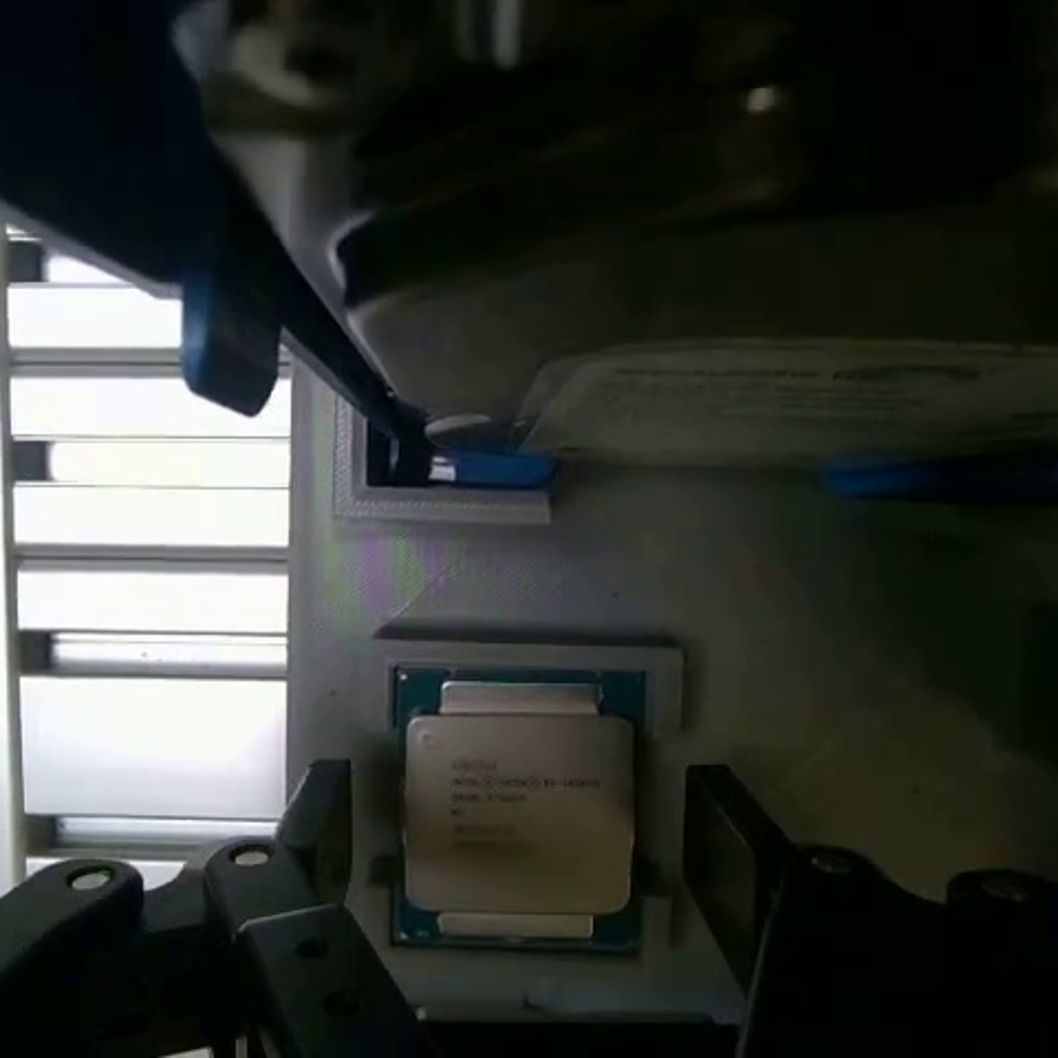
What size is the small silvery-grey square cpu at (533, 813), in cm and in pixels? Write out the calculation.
Real span ≈ 4.1 cm
Edges: (406, 813), (633, 813)
Span in pixels = 633 − 406 = 227 px
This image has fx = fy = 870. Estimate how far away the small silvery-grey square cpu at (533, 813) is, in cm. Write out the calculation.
Depth = focal length × real span ÷ span in pixels = 870 × 4.1 ÷ 227 = 15.7 cm
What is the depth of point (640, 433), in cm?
10.5
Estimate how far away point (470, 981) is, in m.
0.17
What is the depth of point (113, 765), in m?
0.18
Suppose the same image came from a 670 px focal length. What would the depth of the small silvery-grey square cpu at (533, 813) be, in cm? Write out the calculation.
Depth = focal length × real span ÷ span in pixels = 670 × 4.1 ÷ 227 = 12.1 cm
